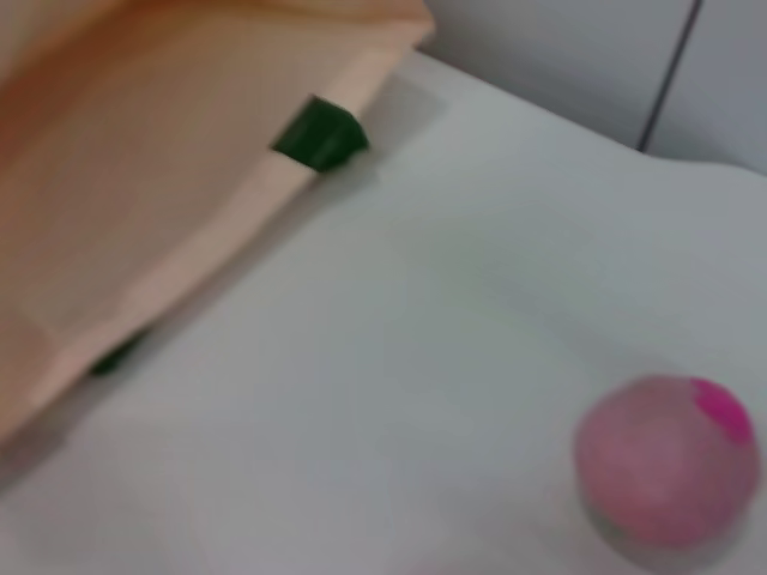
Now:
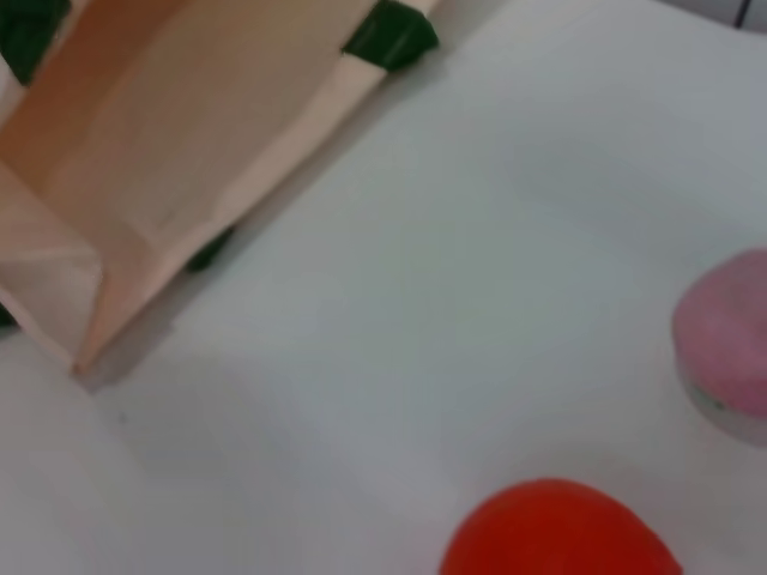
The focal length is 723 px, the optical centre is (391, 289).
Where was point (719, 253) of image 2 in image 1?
[619, 369]
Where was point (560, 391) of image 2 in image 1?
[462, 508]
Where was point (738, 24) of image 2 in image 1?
[642, 148]
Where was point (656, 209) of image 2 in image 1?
[560, 322]
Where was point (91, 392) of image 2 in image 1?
out of view
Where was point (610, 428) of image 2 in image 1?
[511, 550]
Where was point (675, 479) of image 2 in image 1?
out of view
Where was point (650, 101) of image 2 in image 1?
[556, 215]
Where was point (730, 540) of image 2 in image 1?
out of view
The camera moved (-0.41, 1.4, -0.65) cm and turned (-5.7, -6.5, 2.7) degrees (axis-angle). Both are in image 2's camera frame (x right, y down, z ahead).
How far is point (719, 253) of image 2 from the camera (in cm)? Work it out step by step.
Match in image 1: (619, 369)
Lens distortion: small
With the camera's turn undone = (619, 369) rotated by (5.7, 6.5, -2.7) degrees = (713, 285)
Disparity in y = 285 - 253 = 32 px
Pixels from centre = 285 - 289 = -4 px
Depth = (focal length · move down - pixels from centre · move ahead) / disparity = (723 · 1.4 - (-4) · (-0.65)) / 32 = (1012.2 - 2.6) / 32 = 1009.6 / 32 = 31.6 cm
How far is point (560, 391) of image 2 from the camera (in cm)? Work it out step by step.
Match in image 1: (462, 508)
Lens distortion: small
With the camera's turn undone = (462, 508) rotated by (5.7, 6.5, -2.7) degrees = (552, 429)
Disparity in y = 429 - 391 = 38 px
Pixels from centre = 429 - 289 = 140 px
Depth = (focal length · move down - pixels from centre · move ahead) / disparity = (723 · 1.4 - 140 · (-0.65)) / 38 = (1012.2 - (-91)) / 38 = 1103.2 / 38 = 29.0 cm
